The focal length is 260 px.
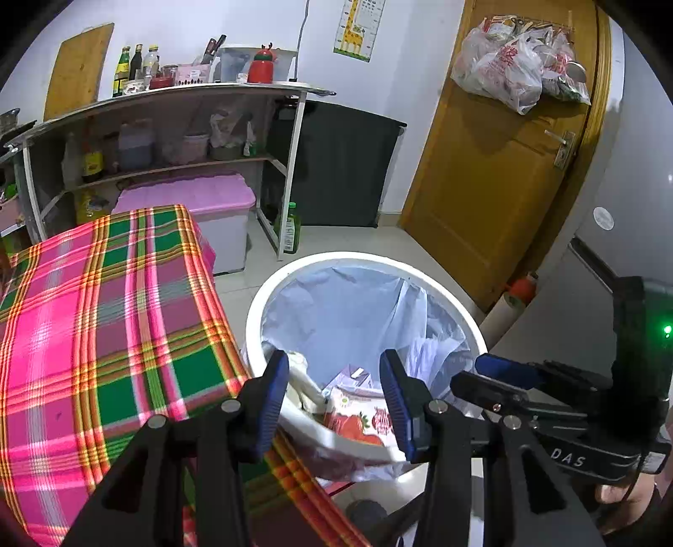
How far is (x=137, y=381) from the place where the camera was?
148mm

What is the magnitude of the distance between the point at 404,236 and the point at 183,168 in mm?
1291

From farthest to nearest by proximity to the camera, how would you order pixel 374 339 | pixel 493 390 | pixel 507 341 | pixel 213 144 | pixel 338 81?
pixel 338 81
pixel 213 144
pixel 507 341
pixel 374 339
pixel 493 390

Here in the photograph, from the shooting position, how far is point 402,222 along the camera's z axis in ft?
5.274

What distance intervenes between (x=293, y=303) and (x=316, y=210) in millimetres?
1134

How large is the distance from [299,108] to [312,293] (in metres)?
0.721

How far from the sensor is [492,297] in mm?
1088

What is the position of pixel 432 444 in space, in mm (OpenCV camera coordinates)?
(29, 46, 62)

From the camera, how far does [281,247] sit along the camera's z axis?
1068mm

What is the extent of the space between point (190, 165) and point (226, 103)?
287mm

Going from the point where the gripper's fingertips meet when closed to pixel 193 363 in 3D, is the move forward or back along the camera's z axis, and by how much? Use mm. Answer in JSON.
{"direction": "forward", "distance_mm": 44}

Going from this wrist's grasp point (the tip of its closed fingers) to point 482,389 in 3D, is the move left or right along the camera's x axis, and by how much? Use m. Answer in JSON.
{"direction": "right", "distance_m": 0.092}

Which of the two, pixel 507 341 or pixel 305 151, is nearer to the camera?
pixel 507 341

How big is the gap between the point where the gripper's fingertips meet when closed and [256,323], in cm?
10.2

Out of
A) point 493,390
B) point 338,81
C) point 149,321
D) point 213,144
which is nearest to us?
point 493,390

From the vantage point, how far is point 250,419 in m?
0.072

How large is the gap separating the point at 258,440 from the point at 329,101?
1.446 meters

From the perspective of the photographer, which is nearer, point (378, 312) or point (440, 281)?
point (378, 312)

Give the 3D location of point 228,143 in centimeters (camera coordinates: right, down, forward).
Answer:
(-43.4, -60.6, 88.9)

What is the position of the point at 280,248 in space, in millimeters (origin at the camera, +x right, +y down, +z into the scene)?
(-221, -172, 1070)

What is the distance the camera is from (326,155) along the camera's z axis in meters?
1.154

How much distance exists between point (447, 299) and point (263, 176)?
1177 mm

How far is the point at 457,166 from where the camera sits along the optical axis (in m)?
1.137

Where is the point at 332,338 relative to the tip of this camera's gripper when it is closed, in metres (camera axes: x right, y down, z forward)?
(0.000, 0.032, 0.215)

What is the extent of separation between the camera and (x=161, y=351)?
0.173 metres

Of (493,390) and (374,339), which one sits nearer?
(493,390)

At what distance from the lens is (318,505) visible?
11.9 centimetres
